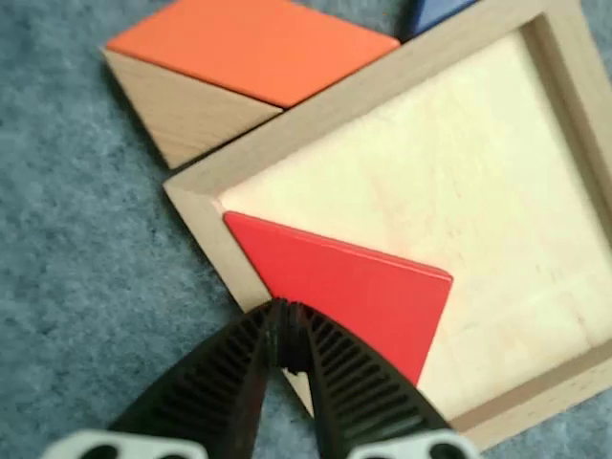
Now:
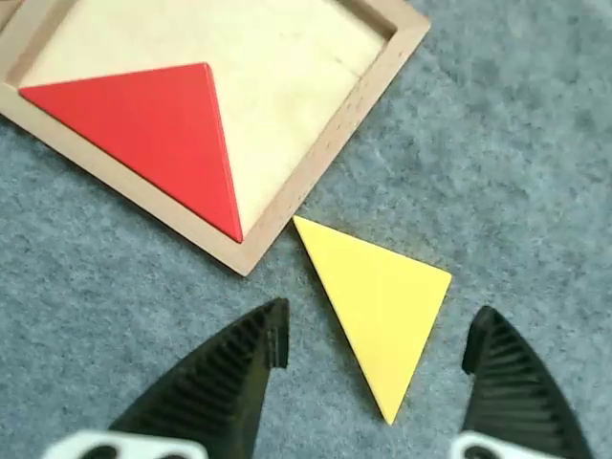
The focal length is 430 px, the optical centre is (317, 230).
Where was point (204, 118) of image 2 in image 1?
[410, 325]
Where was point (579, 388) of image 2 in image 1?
out of view
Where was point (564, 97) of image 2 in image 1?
out of view
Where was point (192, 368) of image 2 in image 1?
on the gripper
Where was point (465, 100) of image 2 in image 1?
out of view
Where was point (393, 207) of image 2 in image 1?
out of view
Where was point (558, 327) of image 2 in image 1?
out of view
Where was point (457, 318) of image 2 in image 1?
out of view
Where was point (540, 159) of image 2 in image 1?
out of view
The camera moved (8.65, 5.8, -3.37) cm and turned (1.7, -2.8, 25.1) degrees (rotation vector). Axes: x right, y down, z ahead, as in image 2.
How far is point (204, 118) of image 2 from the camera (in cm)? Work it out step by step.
Match in image 1: (410, 325)
Lens distortion: small
Without the rotation = (410, 325) rotated by (-1.7, 2.8, -25.1) degrees = (467, 285)
Parallax in x = 467 - 204 = 263 px
Pixels from centre = 467 - 317 = 150 px
Depth = (focal length * move right - pixels from centre * move ahead) / parallax = (430 * 8.65 - 150 * (-3.37)) / 263 = (3719.5 - (-505.5)) / 263 = 4225 / 263 = 16.1 cm
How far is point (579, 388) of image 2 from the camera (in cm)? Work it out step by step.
Match in image 1: out of view, so can't triangulate
Depth by eye ~ 18.8 cm
